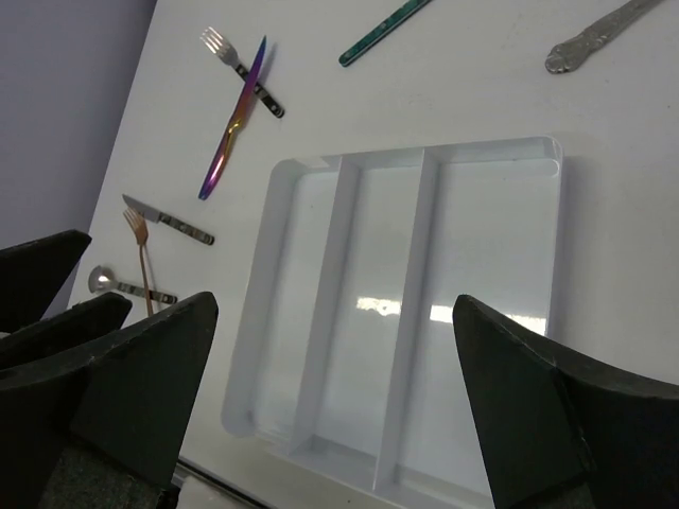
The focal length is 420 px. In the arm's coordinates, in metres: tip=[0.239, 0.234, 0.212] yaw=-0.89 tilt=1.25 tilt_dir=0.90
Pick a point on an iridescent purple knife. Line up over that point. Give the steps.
Iridescent purple knife: at (237, 122)
Where the gripper would land: (488, 345)
Offset right in the picture ~ -0.269 m
Offset up in the picture ~ 0.277 m
Picture right, in the arm's axes = (cos(yaw), sin(yaw)) = (cos(-0.89), sin(-0.89)) = (0.629, -0.777)
Picture up, in the arm's axes = (-sin(yaw), cos(yaw)) = (0.777, 0.629)
Move = offset right * picture right + offset up * picture up = -0.269 * (0.629, -0.777) + 0.277 * (0.777, 0.629) = (0.046, 0.383) m
Target = tip + move = (0.239, 0.234) + (0.046, 0.383) = (0.285, 0.617) m
Distance to move = sqrt(0.046**2 + 0.383**2) = 0.386 m
Lined up to begin with (within 0.02 m)? 0.386 >= 0.02, so no
